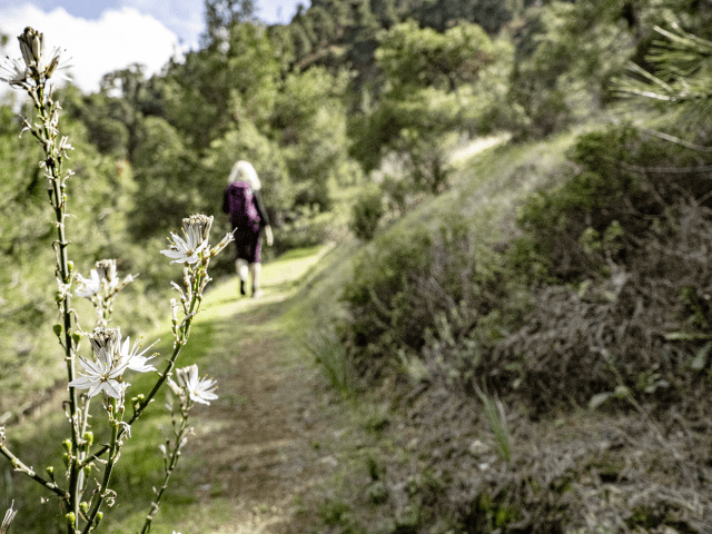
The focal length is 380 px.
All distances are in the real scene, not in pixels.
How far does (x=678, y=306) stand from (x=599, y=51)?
8959mm

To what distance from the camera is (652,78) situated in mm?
2022

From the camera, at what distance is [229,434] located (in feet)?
15.0

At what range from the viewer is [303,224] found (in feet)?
67.8

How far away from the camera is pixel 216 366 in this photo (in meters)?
6.48

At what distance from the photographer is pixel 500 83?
10.5m

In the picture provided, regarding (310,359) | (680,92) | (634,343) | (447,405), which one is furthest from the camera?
(310,359)

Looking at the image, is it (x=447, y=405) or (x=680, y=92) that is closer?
(x=680, y=92)

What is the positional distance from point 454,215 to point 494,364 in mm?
2592

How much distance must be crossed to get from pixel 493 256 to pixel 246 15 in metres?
24.9

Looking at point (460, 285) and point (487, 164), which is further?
point (487, 164)

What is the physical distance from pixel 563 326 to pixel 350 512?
235 centimetres

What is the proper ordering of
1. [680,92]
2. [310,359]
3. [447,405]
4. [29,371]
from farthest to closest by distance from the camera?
[29,371] → [310,359] → [447,405] → [680,92]

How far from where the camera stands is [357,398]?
4.65 meters

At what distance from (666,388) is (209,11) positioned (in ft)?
90.2

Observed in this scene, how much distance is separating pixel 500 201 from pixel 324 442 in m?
4.19

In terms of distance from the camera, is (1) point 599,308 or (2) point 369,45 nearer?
(1) point 599,308

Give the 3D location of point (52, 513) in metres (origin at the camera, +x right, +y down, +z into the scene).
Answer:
(-2.95, 2.40, 3.69)

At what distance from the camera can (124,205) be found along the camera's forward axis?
12532mm

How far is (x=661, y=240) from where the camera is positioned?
130 inches

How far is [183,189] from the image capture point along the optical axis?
2249 centimetres

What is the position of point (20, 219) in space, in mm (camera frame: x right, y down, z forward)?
(-5096, -718, 5755)

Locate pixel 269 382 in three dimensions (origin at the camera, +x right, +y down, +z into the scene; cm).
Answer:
(-134, 179, 592)
